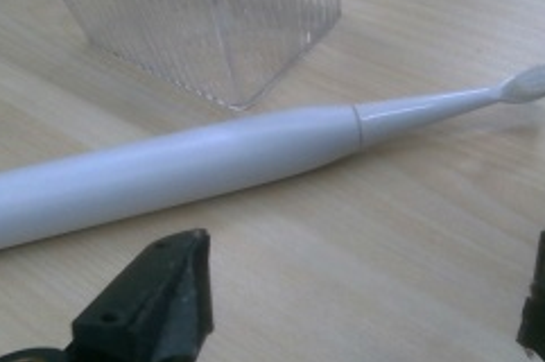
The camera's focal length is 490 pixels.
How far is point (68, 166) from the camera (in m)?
0.17
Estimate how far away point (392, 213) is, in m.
0.17
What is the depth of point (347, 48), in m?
0.22
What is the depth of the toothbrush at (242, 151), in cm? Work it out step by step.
Real size ≈ 2.3 cm
Opposite edges: (236, 121), (250, 185)
Size in the image = √((250 - 236)² + (185 - 121)²) = 66 px
Depth = focal length × real size / size in the image = 490 × 2.3 / 66 = 17.1 cm
